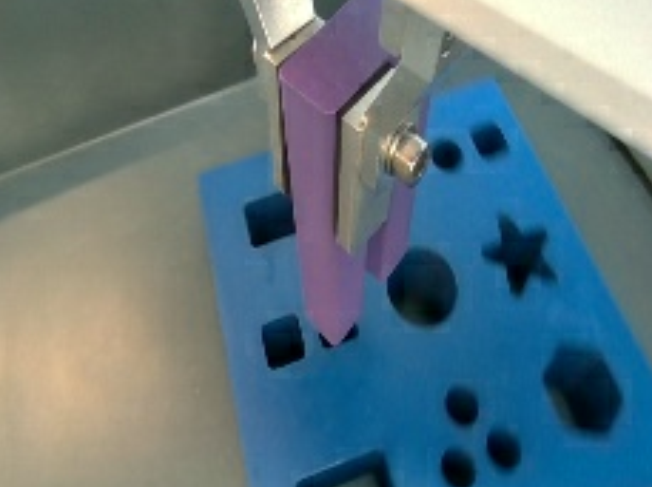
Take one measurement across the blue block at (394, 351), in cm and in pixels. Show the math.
Real span ~ 22.8 cm
Edges: (239, 420), (591, 264)
Span in pixels = sqrt((591 - 239)**2 + (420 - 264)**2) = 385 px
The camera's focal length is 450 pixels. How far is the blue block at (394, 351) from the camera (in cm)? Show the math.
Distance = focal length * real span / span in pixels = 450 * 22.8 / 385 = 26.6 cm
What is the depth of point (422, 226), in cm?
29.1
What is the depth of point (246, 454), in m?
0.242
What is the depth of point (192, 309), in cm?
33.1
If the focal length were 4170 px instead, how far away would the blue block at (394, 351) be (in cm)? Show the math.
Distance = focal length * real span / span in pixels = 4170 * 22.8 / 385 = 247.0 cm
